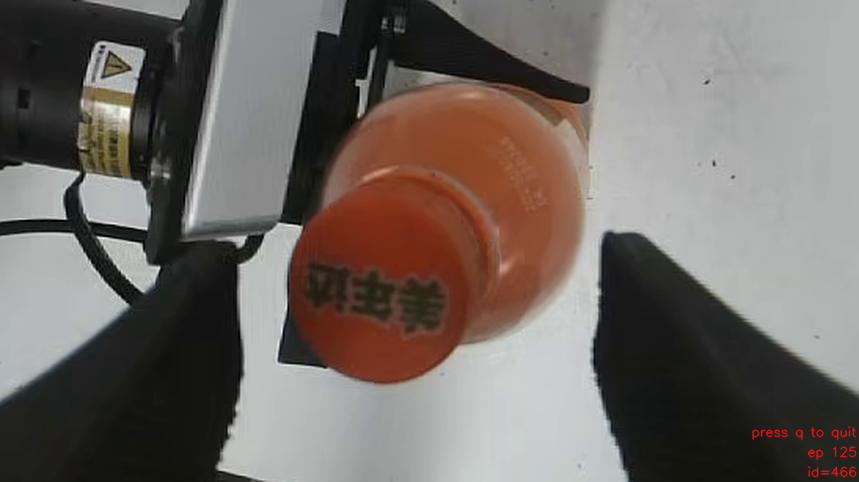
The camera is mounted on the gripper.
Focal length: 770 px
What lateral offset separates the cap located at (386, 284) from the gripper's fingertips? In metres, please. Left by 0.005 m
